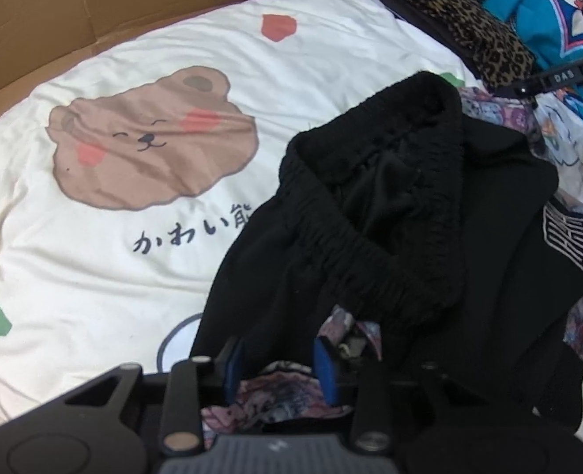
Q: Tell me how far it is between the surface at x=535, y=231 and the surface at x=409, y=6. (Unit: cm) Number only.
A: 41.2
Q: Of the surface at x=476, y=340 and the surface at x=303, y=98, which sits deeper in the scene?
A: surface at x=303, y=98
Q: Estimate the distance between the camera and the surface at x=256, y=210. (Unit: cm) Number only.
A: 23.3
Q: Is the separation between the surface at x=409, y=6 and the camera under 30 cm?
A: no
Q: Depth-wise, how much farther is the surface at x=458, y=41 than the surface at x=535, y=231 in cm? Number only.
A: 14.4
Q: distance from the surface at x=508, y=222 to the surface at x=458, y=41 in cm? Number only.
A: 33.5
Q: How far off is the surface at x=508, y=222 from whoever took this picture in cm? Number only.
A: 21.5
